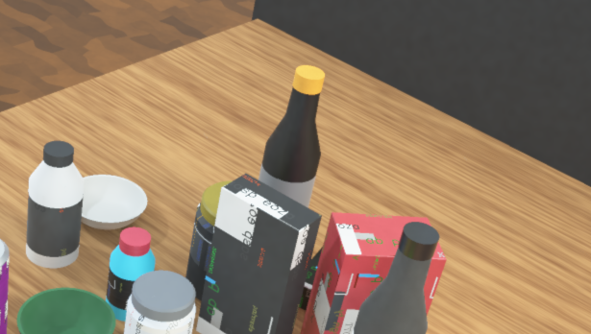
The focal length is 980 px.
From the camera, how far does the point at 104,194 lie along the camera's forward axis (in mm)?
1128

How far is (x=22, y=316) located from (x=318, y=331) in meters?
0.28

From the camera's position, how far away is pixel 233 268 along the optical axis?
0.92m

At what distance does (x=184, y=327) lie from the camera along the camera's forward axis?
0.86 meters

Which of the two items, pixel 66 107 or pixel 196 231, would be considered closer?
pixel 196 231

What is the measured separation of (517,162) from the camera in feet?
4.57

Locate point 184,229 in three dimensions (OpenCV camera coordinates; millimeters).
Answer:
(-128, 72, 1117)

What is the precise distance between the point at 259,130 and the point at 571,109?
42.6cm

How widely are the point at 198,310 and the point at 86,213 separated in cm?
19.1

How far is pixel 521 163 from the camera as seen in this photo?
54.78 inches

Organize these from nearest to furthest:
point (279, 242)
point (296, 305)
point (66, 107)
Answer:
point (279, 242), point (296, 305), point (66, 107)

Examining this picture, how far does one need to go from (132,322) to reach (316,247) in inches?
12.90

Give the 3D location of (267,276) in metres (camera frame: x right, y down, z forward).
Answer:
(-0.026, 0.101, 0.894)

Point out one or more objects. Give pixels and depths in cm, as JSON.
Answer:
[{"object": "bowl", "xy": [111, 202], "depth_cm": 112.7}, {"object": "jar", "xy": [158, 331], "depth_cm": 85.1}, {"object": "bottle", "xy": [388, 330], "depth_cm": 81.5}, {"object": "box", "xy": [257, 272], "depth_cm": 90.0}]

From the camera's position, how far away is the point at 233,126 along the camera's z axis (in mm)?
1330

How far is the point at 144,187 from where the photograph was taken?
1.17 m

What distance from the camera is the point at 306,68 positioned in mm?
998
